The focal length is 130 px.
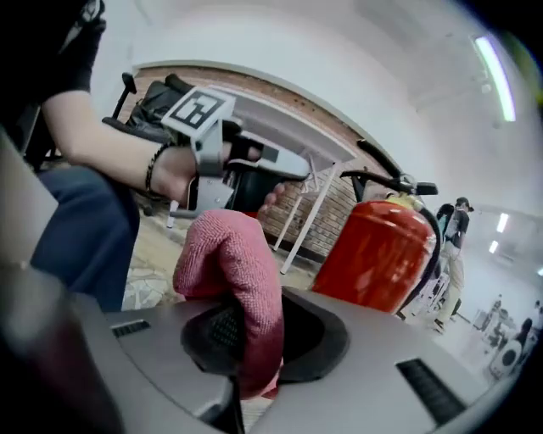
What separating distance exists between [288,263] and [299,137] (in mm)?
694

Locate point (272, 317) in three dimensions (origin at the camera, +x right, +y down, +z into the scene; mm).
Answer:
(2, 60, 68)

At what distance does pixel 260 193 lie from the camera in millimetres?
186

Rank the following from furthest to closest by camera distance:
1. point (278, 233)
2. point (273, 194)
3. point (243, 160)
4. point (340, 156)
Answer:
1. point (278, 233)
2. point (340, 156)
3. point (273, 194)
4. point (243, 160)

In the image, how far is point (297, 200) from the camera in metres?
1.001

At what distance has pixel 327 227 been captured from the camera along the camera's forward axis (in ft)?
3.968

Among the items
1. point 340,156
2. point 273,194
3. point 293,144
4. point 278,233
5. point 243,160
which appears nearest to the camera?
point 243,160

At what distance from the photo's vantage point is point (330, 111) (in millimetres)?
942

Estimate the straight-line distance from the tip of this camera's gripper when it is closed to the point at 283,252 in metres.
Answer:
1.041

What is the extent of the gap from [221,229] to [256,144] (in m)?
0.110

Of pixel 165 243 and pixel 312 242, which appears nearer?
pixel 165 243

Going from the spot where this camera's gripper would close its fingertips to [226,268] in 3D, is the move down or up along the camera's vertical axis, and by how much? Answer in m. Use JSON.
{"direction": "up", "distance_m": 0.025}

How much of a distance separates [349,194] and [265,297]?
1.387 meters

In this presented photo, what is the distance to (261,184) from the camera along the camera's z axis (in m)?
0.178

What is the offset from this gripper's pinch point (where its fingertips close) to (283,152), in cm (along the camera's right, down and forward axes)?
(2.4, -13.6, 3.6)

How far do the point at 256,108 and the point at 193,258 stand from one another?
0.681 meters

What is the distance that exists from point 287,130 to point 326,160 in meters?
0.280

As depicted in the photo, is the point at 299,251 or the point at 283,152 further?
the point at 299,251

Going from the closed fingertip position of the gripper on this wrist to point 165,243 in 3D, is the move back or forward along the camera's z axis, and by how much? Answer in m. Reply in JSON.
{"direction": "forward", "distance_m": 0.368}

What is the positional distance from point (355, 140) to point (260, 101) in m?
1.136

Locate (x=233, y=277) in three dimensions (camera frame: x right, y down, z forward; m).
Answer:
(-0.021, 0.033, 0.069)

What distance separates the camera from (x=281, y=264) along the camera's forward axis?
0.857 meters

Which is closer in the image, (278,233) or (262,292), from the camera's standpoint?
(262,292)

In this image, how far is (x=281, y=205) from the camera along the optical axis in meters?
1.123

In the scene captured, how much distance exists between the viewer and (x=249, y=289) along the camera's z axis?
0.222ft

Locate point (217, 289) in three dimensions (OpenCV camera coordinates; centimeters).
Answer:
(-3.9, 5.2, 8.6)

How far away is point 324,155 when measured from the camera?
614 millimetres
